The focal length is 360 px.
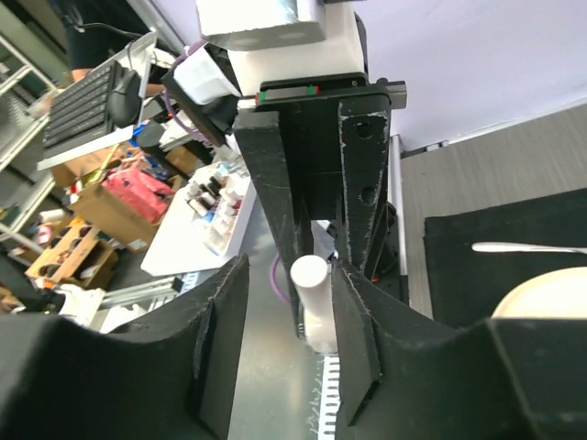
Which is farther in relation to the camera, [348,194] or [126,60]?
[126,60]

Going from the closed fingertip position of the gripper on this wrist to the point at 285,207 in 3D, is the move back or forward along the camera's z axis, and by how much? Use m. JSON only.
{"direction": "forward", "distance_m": 0.029}

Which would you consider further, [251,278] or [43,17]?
[43,17]

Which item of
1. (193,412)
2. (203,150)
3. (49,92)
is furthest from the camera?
(49,92)

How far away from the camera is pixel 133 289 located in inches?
33.95

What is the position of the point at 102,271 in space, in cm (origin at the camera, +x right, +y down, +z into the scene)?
(-129.1, 35.0, 239.1)

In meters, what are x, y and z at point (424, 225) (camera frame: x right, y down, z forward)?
(0.209, 0.009, 0.581)

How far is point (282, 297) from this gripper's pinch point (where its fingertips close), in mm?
504

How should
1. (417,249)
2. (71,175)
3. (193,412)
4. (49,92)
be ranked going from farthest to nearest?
1. (49,92)
2. (71,175)
3. (417,249)
4. (193,412)

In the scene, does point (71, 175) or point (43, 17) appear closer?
point (71, 175)

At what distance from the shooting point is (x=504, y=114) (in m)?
0.679

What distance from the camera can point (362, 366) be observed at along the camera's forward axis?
0.256 feet

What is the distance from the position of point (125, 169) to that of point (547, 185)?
101.28 inches

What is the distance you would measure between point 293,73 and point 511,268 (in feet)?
1.410

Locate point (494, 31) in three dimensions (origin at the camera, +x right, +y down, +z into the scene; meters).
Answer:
(0.324, -0.305, 0.576)

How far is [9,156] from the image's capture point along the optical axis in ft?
9.581

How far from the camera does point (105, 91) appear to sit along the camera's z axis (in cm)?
64.2

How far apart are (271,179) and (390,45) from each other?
55.6 cm

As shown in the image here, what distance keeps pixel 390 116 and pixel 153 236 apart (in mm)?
2563

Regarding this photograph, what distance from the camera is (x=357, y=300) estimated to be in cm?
9.4

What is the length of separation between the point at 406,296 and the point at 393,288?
0.081ft

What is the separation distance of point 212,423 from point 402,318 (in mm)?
50

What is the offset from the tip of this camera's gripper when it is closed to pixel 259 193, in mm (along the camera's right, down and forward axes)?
(-15, -31, 30)

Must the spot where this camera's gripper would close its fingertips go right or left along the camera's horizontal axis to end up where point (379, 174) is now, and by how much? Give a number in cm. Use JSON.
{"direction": "right", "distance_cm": 4.2}

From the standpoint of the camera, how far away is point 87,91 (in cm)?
69.2

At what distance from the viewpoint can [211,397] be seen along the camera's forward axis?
81 mm

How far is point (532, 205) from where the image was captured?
0.503m
